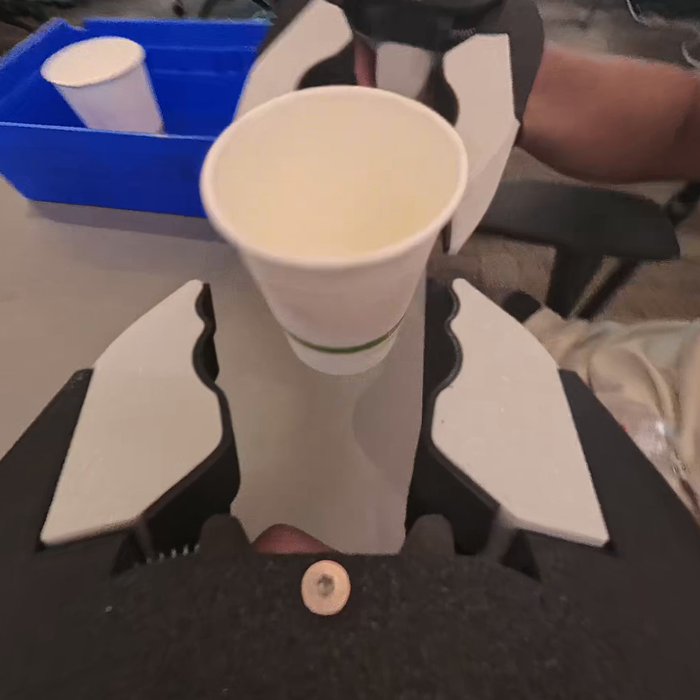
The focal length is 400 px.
Could you estimate how far point 280,165 is from the camera (centimeters)?

13.4 cm.

Looking at this photo, what's the depth of point 399,185 (centimeters)?

13.5 cm.

please estimate depth for point 188,482
[centimeters]

6.7 cm.

What's the distance from my viewpoint to point 560,465 (centimeters)?

7.2 cm.

Depth reading at point 46,172 (centimeters)?

36.4 cm.

Depth estimate for point 411,442, please. [centimeters]

28.5 cm.

From this vantage point, how far off is point 400,298 (centimeters)?

13.3 cm.

